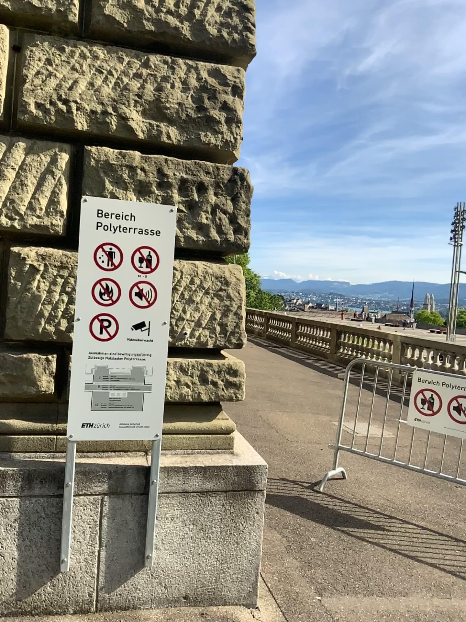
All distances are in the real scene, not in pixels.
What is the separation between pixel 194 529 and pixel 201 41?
243cm

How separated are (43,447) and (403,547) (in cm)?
244

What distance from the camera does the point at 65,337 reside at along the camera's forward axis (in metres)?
2.55

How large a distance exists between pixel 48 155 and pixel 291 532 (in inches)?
109

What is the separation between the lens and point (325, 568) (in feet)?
10.0

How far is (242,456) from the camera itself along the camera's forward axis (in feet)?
8.70

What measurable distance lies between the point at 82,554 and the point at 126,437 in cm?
59

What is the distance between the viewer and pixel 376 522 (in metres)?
3.77

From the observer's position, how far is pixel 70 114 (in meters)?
2.47

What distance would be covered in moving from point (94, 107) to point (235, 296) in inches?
46.4

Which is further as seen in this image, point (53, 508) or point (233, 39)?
point (233, 39)

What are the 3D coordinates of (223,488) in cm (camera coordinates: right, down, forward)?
(-4, 91, 257)

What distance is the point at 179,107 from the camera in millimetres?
2582

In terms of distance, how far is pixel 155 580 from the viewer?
98.4 inches

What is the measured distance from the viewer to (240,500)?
8.53 feet

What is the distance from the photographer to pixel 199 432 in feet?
8.87

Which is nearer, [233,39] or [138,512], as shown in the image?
[138,512]

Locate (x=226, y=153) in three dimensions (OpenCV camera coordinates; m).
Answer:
(-0.03, -0.76, 2.62)

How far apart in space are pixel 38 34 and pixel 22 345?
1.49 metres

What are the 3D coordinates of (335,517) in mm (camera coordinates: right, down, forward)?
(752, 1559, 3789)
